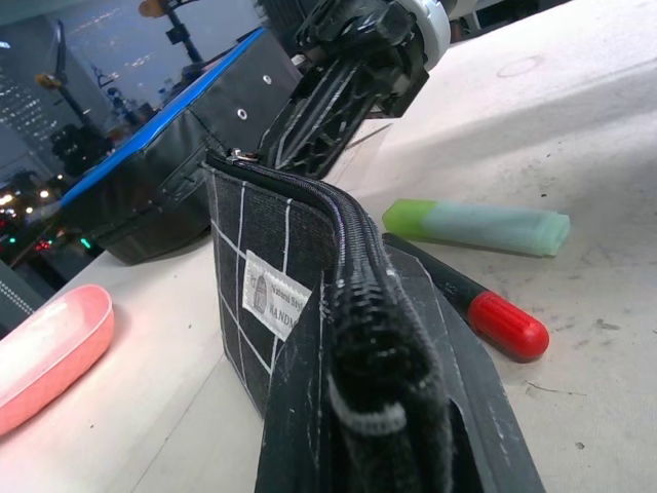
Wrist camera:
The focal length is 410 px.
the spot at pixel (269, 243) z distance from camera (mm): 140
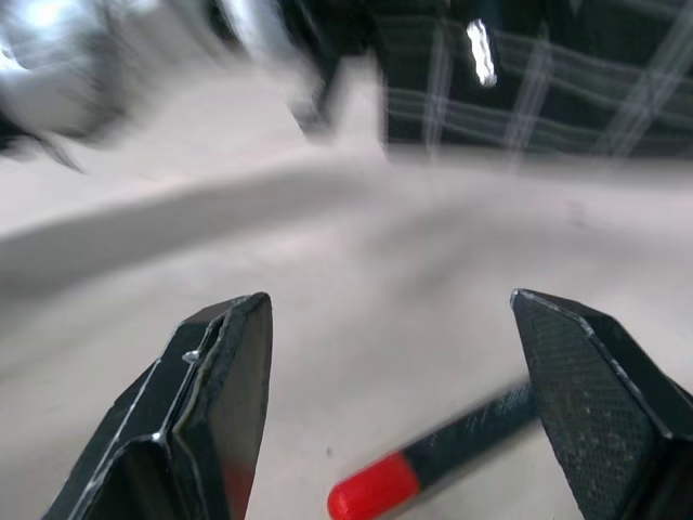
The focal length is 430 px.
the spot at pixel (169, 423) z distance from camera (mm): 58
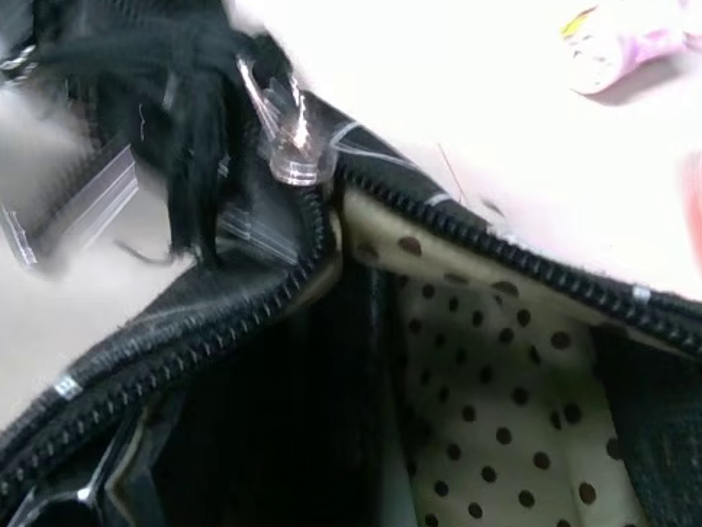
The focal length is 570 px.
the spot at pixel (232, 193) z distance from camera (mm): 73
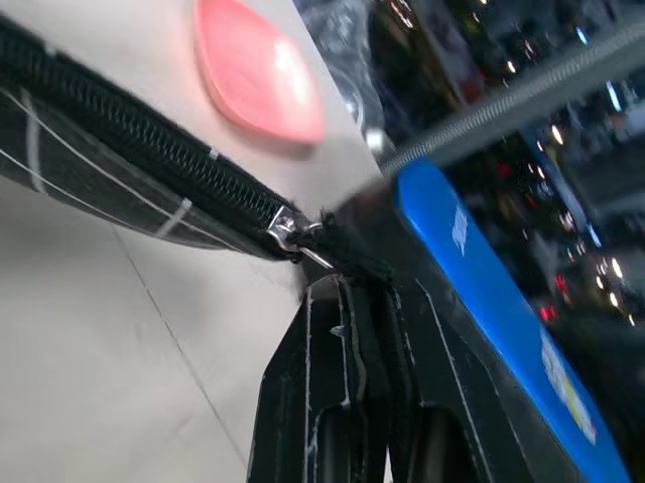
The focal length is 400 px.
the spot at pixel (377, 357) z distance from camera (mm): 65
